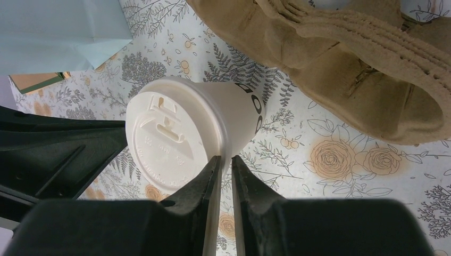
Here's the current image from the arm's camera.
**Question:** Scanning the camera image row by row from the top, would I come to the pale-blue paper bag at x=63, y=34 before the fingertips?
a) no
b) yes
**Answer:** b) yes

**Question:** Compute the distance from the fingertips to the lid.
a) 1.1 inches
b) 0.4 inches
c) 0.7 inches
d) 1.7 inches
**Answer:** d) 1.7 inches

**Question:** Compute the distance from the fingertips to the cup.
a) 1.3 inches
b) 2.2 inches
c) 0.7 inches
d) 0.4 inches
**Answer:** a) 1.3 inches

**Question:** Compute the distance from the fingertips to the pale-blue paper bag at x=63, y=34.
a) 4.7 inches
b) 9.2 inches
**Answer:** b) 9.2 inches

